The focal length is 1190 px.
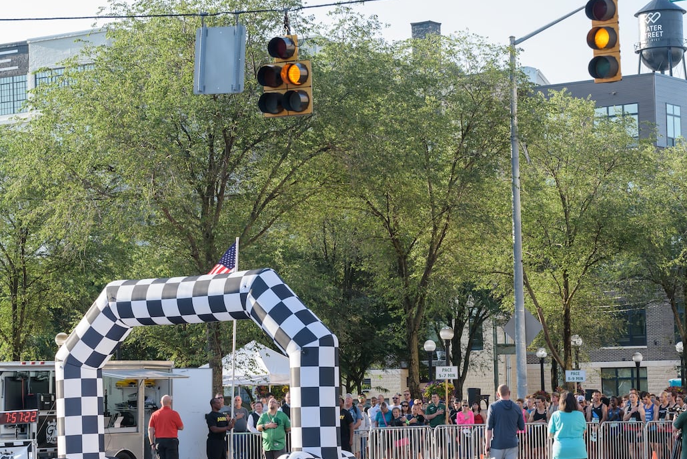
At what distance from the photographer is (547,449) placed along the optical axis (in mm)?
24548

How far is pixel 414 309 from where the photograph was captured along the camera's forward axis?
114 ft

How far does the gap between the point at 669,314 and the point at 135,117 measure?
49074 millimetres

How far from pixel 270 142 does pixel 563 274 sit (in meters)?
14.4

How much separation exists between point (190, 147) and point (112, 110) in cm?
199

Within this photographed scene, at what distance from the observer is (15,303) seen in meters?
40.4

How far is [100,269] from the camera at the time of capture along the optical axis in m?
39.5

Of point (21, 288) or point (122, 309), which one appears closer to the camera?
point (122, 309)

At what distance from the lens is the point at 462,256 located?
35.3 metres

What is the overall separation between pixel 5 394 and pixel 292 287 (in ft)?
48.7

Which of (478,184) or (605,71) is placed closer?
(605,71)

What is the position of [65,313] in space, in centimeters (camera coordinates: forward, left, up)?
(4439, 1032, -314)

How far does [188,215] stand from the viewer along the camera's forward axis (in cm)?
2817

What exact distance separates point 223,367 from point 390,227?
6093 millimetres

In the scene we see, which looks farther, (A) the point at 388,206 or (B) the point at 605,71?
(A) the point at 388,206

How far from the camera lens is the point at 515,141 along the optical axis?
29.9 metres

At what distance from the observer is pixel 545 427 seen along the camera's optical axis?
2475cm

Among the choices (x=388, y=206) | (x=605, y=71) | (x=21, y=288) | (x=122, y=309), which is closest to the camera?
(x=605, y=71)

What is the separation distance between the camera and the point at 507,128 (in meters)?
33.8

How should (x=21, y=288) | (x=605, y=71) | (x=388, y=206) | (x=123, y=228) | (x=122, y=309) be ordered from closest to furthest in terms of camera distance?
1. (x=605, y=71)
2. (x=122, y=309)
3. (x=123, y=228)
4. (x=388, y=206)
5. (x=21, y=288)

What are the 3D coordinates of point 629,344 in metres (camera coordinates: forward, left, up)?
(70.60, -16.95, -6.82)

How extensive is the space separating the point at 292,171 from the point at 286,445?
819 centimetres

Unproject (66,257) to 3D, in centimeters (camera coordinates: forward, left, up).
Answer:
(3088, 715, -72)
